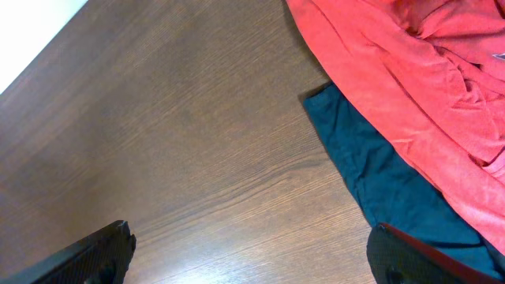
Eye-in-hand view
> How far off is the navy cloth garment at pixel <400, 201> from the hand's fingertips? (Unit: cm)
28.1 cm in a straight line.
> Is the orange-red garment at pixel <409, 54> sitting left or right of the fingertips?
Should be right.
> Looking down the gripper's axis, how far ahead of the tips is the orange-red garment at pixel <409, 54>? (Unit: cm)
Something like 20.7 cm.
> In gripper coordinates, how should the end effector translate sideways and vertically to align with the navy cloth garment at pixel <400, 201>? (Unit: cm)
Go 18.0 cm right and 12.2 cm down.
